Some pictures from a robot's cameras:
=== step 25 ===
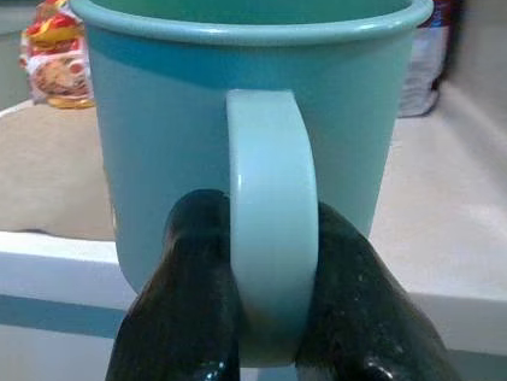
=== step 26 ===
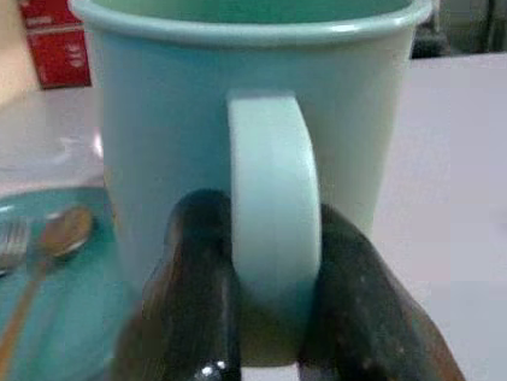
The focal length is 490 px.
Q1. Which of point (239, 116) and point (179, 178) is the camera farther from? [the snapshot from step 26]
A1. Point (179, 178).

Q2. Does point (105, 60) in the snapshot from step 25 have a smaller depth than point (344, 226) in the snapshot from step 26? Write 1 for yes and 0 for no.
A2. 0

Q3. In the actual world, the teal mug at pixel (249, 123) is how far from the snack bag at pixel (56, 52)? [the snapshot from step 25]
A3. 0.613 m.

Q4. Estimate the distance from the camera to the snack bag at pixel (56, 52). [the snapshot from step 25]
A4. 0.613 m.

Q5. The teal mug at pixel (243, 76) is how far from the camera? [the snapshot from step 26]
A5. 0.086 m.

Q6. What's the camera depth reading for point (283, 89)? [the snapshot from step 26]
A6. 0.088 m.

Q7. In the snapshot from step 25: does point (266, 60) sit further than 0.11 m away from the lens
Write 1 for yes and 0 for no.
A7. 0

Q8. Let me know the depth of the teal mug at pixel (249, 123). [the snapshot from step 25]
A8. 0.081 m.

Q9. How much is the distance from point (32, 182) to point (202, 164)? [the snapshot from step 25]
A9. 0.345 m.

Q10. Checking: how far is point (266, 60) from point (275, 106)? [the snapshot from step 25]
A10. 0.010 m.

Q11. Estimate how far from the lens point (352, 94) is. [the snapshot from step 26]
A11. 0.096 m.

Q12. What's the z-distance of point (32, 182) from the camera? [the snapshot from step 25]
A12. 0.400 m.

